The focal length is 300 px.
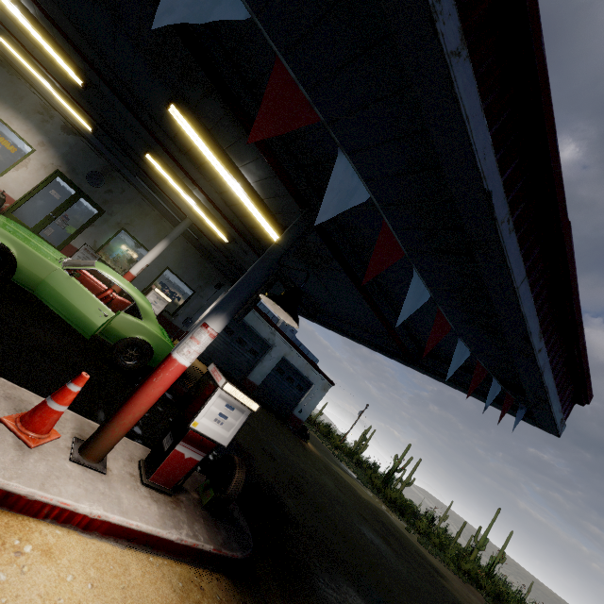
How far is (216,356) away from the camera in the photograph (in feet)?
55.1

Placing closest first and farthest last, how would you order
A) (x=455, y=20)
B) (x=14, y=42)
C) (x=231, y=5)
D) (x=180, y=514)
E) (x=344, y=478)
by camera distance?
(x=231, y=5) < (x=455, y=20) < (x=180, y=514) < (x=14, y=42) < (x=344, y=478)

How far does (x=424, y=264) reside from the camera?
3652 millimetres

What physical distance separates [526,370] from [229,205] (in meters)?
6.15

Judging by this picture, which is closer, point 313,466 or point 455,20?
point 455,20

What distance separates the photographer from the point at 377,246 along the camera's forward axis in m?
1.88

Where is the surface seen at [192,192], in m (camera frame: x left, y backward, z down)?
(2.93, -8.11, -2.93)

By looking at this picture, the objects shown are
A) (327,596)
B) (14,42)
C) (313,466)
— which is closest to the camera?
(327,596)

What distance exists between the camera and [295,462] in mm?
12430

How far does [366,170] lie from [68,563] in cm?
431

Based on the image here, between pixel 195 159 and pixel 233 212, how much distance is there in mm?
1357

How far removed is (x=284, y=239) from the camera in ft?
12.9

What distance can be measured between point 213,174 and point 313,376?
655 inches

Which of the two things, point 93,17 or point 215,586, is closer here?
point 215,586

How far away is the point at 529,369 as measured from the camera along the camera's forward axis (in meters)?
3.31

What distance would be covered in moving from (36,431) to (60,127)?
12.4 m

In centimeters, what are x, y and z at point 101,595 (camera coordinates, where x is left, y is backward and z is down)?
(159, -240, 233)

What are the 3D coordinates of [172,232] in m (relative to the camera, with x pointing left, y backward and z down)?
(4.24, -9.87, -2.27)

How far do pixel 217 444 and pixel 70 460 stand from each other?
1519 mm

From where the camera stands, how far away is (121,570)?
272 cm

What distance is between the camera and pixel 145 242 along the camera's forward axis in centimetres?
1291

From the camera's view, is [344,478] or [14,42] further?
[344,478]

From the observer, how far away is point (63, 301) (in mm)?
5840
